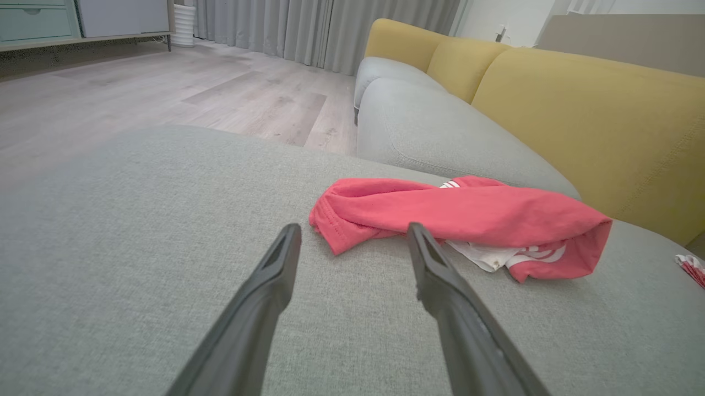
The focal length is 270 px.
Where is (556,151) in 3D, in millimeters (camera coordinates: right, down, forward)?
(676, -194, 874)

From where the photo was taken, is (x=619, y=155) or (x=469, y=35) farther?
(x=469, y=35)

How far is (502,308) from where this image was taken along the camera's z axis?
0.232 meters

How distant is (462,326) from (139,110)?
1689 millimetres

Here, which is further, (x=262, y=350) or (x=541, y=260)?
(x=541, y=260)

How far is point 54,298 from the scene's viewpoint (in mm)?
164

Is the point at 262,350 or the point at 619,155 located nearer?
the point at 262,350

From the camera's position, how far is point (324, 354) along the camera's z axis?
0.574 feet

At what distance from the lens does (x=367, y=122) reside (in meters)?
1.027

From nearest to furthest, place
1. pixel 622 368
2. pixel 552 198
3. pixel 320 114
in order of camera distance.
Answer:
pixel 622 368 < pixel 552 198 < pixel 320 114

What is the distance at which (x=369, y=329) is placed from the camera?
0.194 meters

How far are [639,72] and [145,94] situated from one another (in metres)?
2.093

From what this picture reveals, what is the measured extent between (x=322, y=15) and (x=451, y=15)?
1.537 metres

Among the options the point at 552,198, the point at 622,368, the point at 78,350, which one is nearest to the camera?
the point at 78,350

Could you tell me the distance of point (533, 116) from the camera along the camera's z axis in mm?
1024

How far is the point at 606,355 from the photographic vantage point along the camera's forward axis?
0.217 m

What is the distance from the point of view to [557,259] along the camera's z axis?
273mm

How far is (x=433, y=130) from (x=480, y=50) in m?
1.276

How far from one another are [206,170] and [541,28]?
6.830 ft

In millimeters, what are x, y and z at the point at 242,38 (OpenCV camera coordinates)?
(-1380, -2152, 3292)

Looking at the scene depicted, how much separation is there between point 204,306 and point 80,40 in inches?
91.55

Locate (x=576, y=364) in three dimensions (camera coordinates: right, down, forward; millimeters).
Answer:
(179, 124, 206)

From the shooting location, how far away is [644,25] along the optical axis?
946 millimetres
